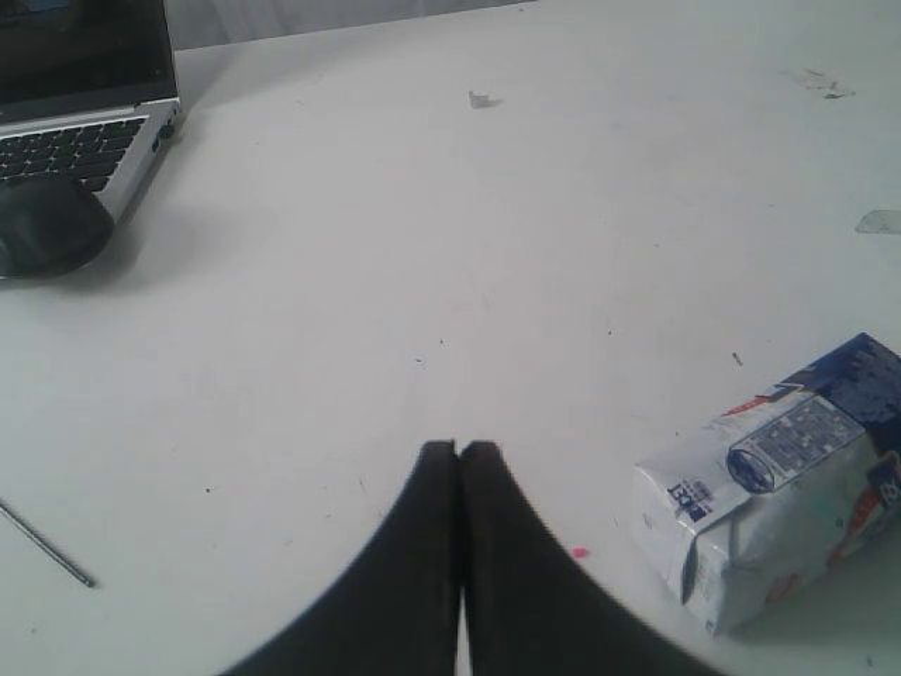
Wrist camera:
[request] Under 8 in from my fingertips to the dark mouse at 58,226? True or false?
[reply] False.
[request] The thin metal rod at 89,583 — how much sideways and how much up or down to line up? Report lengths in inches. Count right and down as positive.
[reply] (-5.3, 4.6)
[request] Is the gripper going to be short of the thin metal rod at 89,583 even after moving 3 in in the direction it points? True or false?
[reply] True.
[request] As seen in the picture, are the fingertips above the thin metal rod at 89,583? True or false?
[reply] True.
